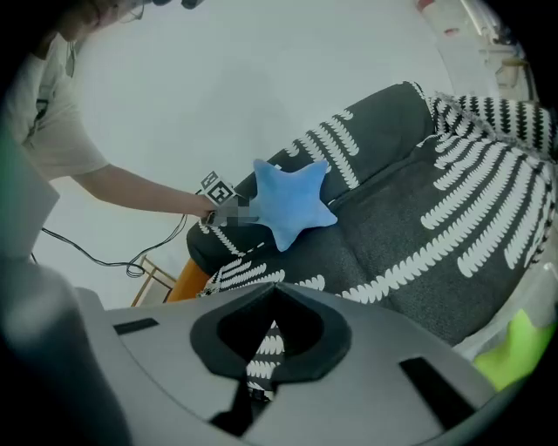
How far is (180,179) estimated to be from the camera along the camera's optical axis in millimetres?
598

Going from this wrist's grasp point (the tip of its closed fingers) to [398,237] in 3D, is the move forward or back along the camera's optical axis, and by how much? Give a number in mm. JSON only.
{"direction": "forward", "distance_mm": 148}

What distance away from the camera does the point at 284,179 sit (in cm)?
42.0

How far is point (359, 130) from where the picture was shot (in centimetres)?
41.2

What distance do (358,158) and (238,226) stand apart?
2.004 feet

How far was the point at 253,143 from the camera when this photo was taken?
20.69 inches

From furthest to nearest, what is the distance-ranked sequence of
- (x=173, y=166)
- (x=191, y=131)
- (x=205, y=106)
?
1. (x=173, y=166)
2. (x=191, y=131)
3. (x=205, y=106)

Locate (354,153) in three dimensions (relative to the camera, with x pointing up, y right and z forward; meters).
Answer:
(0.265, 0.312, 0.447)

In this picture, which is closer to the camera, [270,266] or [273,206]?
[273,206]

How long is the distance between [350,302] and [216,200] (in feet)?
1.188

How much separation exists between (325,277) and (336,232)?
0.538 feet

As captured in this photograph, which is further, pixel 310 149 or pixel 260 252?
pixel 260 252

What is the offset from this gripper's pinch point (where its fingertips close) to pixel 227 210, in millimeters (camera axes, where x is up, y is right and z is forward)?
(85, -137, 286)

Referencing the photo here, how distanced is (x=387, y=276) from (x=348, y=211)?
0.895 ft

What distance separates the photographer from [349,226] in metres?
0.397

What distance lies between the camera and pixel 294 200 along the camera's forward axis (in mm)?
414

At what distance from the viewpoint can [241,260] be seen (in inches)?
26.86

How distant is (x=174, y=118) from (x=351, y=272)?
0.903 metres

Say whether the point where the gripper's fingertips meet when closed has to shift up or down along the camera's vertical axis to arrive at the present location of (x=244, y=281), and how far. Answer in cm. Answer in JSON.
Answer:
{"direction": "down", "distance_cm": 20.2}

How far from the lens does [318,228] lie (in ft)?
1.585

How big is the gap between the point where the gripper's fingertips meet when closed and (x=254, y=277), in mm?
440

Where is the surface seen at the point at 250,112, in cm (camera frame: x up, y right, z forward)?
(44.7, -10.1, 45.7)

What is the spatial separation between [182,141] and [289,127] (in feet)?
1.631

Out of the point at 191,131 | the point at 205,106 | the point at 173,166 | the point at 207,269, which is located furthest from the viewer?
the point at 207,269

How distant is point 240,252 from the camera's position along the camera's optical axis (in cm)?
71.1

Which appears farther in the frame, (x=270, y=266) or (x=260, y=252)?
(x=260, y=252)

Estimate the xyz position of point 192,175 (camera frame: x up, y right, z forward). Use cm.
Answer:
(22.9, -42.0, 59.2)
